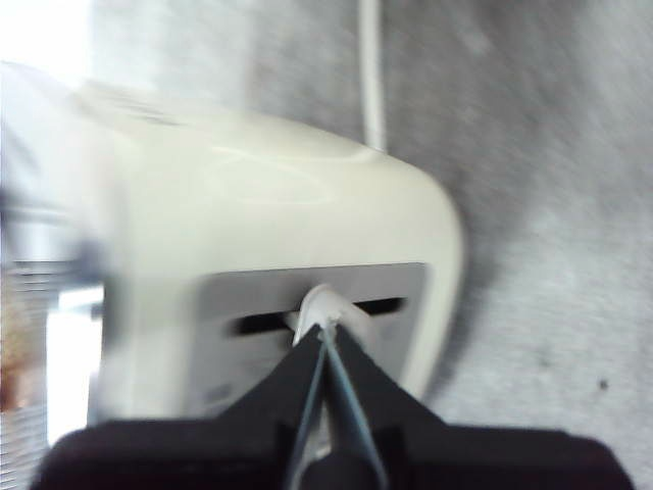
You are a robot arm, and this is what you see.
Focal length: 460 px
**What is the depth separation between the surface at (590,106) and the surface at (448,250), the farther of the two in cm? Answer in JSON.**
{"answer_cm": 2.7}

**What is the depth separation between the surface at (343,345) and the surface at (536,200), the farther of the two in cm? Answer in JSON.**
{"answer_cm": 8.3}

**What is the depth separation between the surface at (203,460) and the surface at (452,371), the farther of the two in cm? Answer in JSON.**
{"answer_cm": 17.9}

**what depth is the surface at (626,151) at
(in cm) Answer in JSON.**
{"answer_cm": 17.0}

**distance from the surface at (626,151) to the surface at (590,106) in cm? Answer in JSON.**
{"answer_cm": 2.2}

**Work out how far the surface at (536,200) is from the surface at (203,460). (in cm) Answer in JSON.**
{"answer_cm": 18.0}

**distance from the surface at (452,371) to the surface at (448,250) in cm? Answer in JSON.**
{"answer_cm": 6.7}

